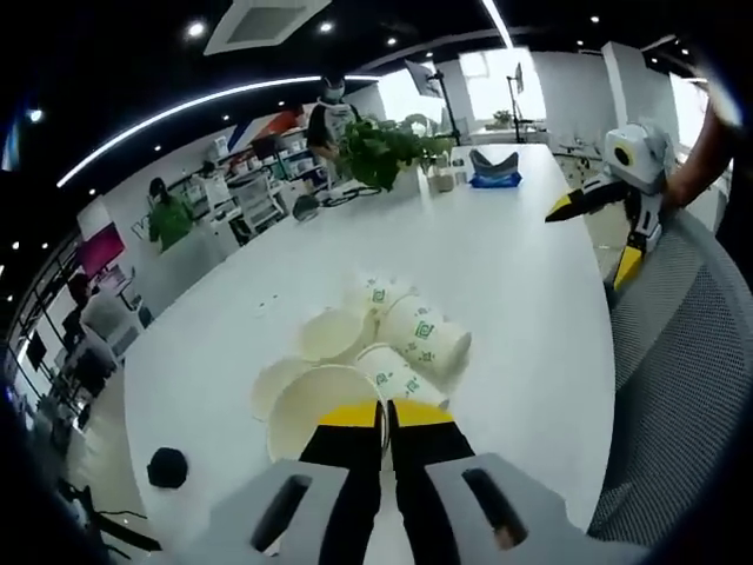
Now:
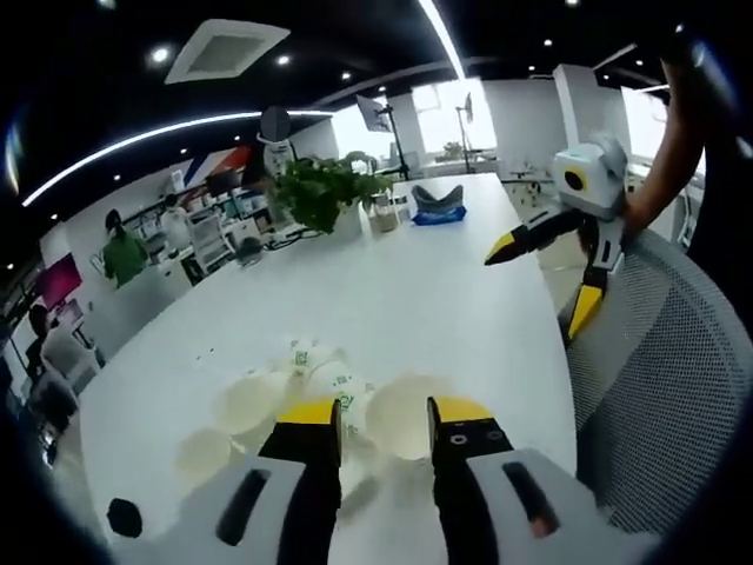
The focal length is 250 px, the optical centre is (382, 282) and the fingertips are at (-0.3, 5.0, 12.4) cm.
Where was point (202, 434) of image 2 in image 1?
[280, 364]
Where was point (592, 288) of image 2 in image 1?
[633, 250]
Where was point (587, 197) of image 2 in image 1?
[633, 172]
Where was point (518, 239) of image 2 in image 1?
[574, 201]
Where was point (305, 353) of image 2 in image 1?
[382, 291]
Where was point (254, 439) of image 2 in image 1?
[344, 362]
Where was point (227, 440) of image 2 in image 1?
[309, 366]
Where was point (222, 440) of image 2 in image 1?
[304, 367]
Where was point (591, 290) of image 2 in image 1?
[632, 251]
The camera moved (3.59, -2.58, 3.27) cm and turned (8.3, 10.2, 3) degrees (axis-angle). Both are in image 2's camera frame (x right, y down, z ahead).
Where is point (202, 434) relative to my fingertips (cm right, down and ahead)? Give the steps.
Match in image 1: (280, 364)
Lens distortion: too large to triangulate
Depth by eye: about 15.1 cm
Right of the camera: about -16.4 cm
Down from the camera: about 14.0 cm
From the fingertips = (right, down, depth) - fingertips = (-16.4, 14.0, 15.1) - (-0.3, 5.0, 12.4) = (-16.1, 9.0, 2.7) cm
Would the fingertips close on that exact spot? no
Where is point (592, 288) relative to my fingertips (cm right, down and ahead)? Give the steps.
Match in image 1: (633, 250)
Lens distortion: too large to triangulate
Depth by eye: about 15.9 cm
Right of the camera: about 18.2 cm
Down from the camera: about 0.6 cm
From the fingertips = (right, down, depth) - fingertips = (18.2, 0.6, 15.9) - (-0.3, 5.0, 12.4) = (18.5, -4.4, 3.5) cm
Would the fingertips close on that exact spot? no
